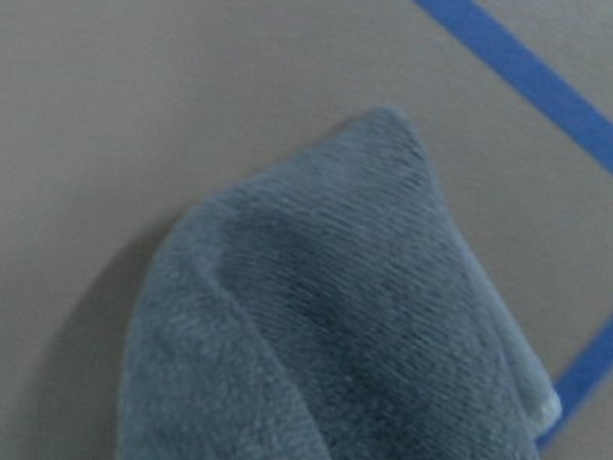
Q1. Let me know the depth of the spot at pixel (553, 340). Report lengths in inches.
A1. about 7.8 inches

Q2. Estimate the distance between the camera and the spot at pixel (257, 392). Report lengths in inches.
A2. about 6.2 inches

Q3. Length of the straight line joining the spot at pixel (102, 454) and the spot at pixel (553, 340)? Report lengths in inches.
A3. about 4.9 inches

